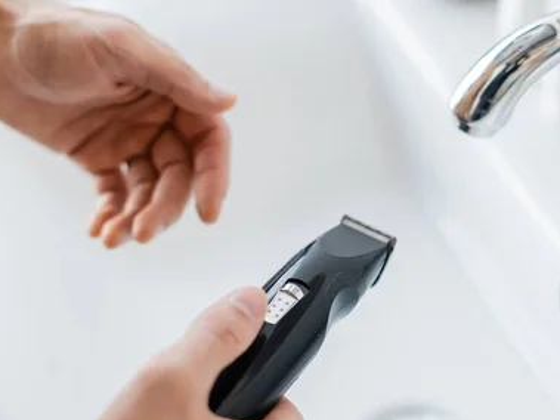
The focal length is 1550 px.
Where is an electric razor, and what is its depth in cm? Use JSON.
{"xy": [302, 317], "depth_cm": 74.9}
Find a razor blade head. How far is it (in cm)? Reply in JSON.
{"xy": [374, 235], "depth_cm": 80.0}
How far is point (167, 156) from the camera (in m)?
0.90
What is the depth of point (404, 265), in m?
1.00
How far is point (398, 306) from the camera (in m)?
0.98
